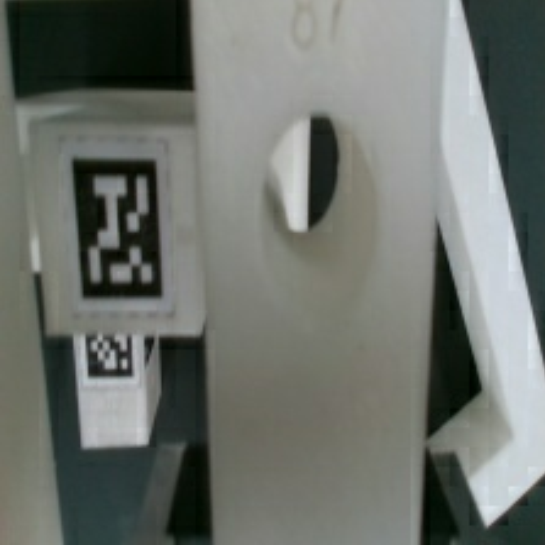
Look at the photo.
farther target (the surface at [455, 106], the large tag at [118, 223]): The surface at [455, 106]
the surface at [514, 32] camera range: 183 mm
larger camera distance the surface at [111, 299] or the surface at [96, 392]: The surface at [96, 392]
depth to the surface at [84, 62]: 182 mm
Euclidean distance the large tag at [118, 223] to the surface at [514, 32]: 186 mm
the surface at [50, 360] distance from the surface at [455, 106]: 208 mm
